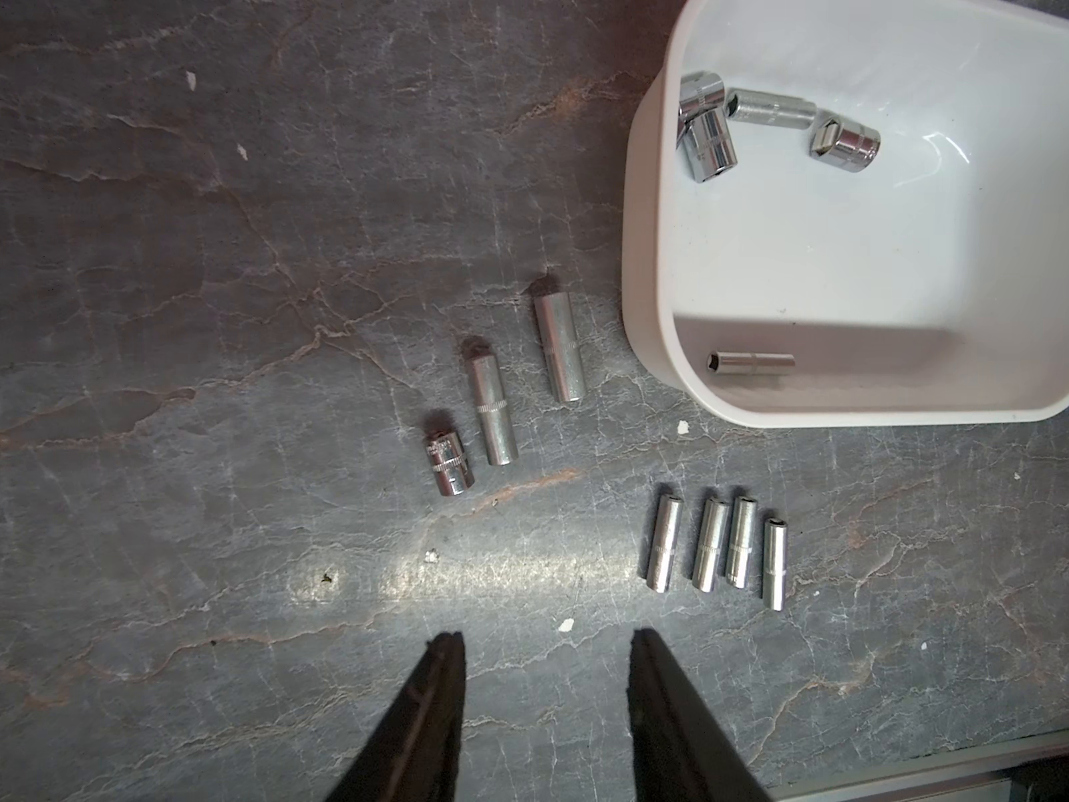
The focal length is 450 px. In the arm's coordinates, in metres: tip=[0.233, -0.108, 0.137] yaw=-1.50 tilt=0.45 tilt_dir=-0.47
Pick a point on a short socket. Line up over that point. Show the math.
Short socket: at (449, 463)
Going straight down, the gripper lands at: (482, 485)
Gap right in the picture ≈ -0.015 m
Gap up in the picture ≈ 0.014 m
Picture right, in the arm's axes = (cos(yaw), sin(yaw)) = (cos(-1.50), sin(-1.50)) = (0.071, -0.997)
Picture up, in the arm's axes = (-sin(yaw), cos(yaw)) = (0.997, 0.071)
Move = gap right × picture right + gap up × picture up = -0.015 × (0.071, -0.997) + 0.014 × (0.997, 0.071) = (0.013, 0.016) m
Goal = tip + move = (0.233, -0.108) + (0.013, 0.016) = (0.246, -0.092) m
Length of the move = √(0.013² + 0.016²) = 0.021 m
Lined up before the move (within 0.02 m)? 0.021 ≥ 0.02, so no
